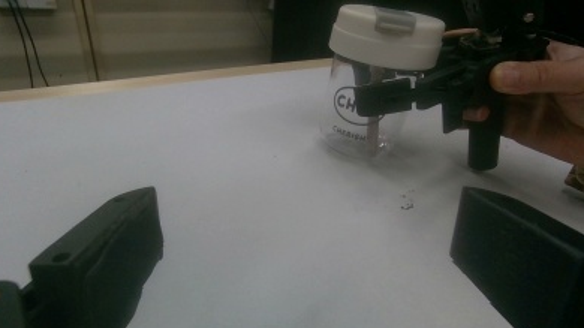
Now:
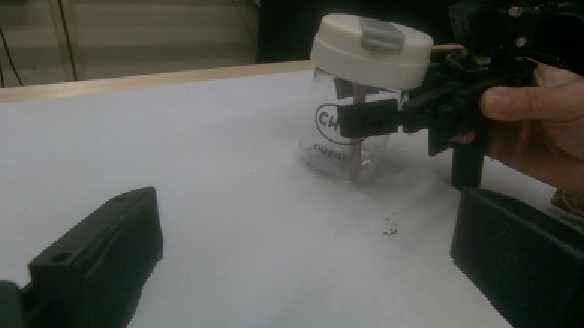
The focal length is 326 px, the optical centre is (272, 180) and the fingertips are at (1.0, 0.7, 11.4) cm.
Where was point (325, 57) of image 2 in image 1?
[343, 43]
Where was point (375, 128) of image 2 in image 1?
[389, 105]
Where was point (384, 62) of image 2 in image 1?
[397, 43]
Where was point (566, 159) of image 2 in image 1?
[582, 134]
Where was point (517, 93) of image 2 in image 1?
[527, 67]
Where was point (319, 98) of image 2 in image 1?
[338, 84]
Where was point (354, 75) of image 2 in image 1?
[369, 57]
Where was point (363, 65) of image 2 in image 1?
[377, 47]
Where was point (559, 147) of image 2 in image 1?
[574, 122]
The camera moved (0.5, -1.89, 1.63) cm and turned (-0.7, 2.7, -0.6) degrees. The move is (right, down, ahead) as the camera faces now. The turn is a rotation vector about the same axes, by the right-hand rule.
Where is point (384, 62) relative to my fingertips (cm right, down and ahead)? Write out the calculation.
In image 1: (397, 43)
Lens distortion: small
With the camera's turn undone = (397, 43) rotated by (0.7, -2.7, 0.6) degrees = (382, 42)
Shift in y = 42 − 62 = -20 px
Pixels from centre = 42 − 180 = -138 px
Depth = (focal length × move down − pixels from centre × move ahead) / shift = (326 × (-1.89) − (-138) × 1.63) / (-20) = (-616.14 − (-224.94)) / (-20) = -391.2 / (-20) = 19.6 cm
Right of the camera = (x − centre x) × depth / focal length = (384 − 272) × 19.6 / 326 = 6.7 cm
Down from the camera = (y − centre y) × depth / focal length = (62 − 180) × 19.6 / 326 = -7.1 cm
From the fingertips = (right, down, depth) − fingertips = (6.7, -7.1, 19.6) − (1.0, 0.7, 11.4) = (5.7, -7.8, 8.2) cm
Would the fingertips close on that exact spot? no
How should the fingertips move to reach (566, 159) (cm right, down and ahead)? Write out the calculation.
In image 1: (582, 134)
Lens distortion: small
With the camera's turn undone = (582, 134) rotated by (0.7, -2.7, 0.6) degrees = (555, 135)
Shift in y = 135 − 159 = -24 px
Pixels from centre = 135 − 180 = -45 px
Depth = (focal length × move down − pixels from centre × move ahead) / shift = (326 × (-1.89) − (-45) × 1.63) / (-24) = (-616.14 − (-73.35)) / (-24) = -542.79 / (-24) = 22.6 cm
Right of the camera ≈ 20.6 cm
Down from the camera ≈ -1.4 cm
From the fingertips = (right, down, depth) − fingertips = (20.6, -1.4, 22.6) − (1.0, 0.7, 11.4) = (19.6, -2.1, 11.2) cm
Would the fingertips close on that exact spot? no
